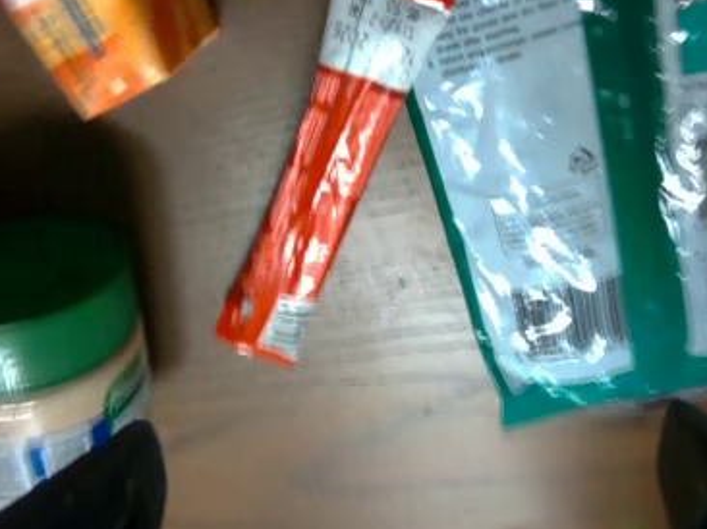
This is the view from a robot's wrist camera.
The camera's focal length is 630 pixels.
Q1. Can you estimate how wide the barcode near [570, 319] actually is (centimeters)?
A1. 3.6

Q2. Given the barcode near [570, 319] and the green-lidded jar, return the one farther from the camera.
A2. barcode

